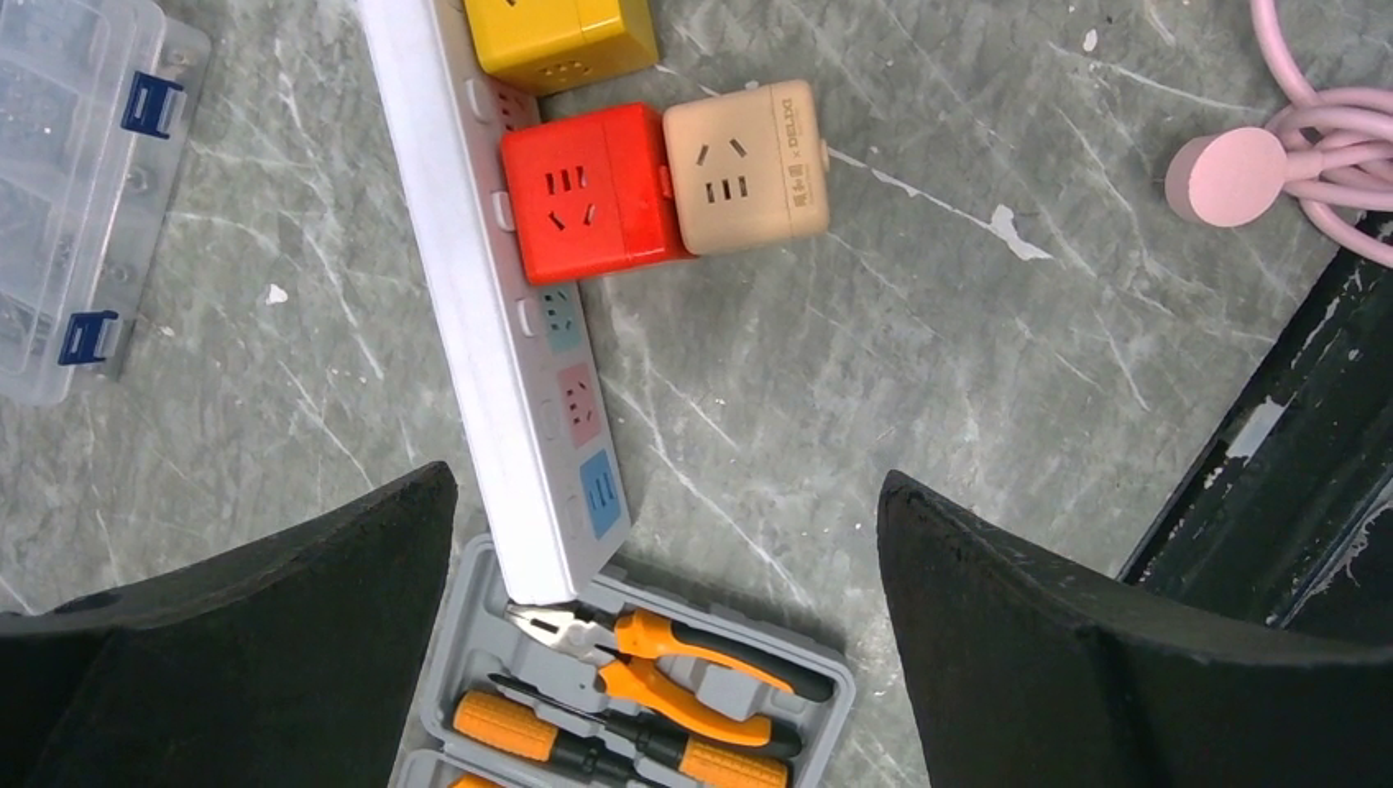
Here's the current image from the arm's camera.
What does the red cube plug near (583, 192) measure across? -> I'd say 6.2 centimetres.
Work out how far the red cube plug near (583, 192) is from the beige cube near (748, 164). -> My estimate is 6.3 centimetres.
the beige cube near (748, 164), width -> I'd say 5.8 centimetres.
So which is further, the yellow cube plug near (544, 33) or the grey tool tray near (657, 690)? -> It's the grey tool tray.
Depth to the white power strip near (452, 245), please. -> 26.4 centimetres or so.
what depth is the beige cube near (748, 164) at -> Close to 26.5 centimetres.
